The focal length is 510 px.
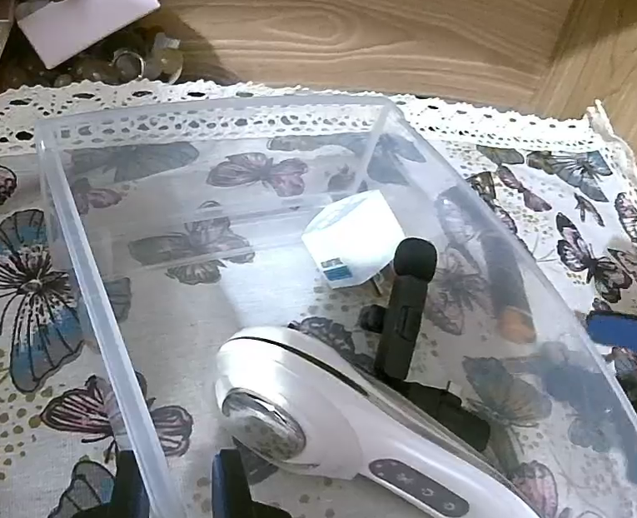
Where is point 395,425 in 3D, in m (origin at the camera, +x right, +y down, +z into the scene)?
(0.027, 0.053, 0.162)

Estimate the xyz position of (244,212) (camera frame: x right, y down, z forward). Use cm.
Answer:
(-3.5, -2.2, 24.7)

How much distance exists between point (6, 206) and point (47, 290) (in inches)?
2.30

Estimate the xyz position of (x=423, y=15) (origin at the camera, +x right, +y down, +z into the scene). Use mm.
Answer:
(103, -214, 413)

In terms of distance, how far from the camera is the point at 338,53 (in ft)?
1.339

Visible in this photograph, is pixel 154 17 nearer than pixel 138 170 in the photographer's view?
No

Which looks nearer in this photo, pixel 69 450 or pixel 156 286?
pixel 69 450

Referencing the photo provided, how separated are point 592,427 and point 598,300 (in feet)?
0.584

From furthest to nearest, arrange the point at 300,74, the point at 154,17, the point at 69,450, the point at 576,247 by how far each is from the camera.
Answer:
the point at 300,74, the point at 576,247, the point at 154,17, the point at 69,450

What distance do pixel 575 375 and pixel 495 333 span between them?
44mm

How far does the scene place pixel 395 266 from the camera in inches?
8.80

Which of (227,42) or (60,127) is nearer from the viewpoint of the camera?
(60,127)

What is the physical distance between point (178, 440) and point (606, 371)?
16.1 cm

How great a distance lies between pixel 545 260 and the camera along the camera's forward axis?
1.084 ft

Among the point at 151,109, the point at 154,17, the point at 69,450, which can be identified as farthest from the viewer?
the point at 154,17

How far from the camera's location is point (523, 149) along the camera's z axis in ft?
1.400

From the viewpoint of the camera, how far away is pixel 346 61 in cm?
41.6

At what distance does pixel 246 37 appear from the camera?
36.3cm

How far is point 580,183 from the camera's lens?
43.5 cm

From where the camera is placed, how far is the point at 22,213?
218mm

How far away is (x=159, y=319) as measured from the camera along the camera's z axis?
204mm

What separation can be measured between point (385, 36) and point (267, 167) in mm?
255

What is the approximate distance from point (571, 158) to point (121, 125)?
1.373 feet
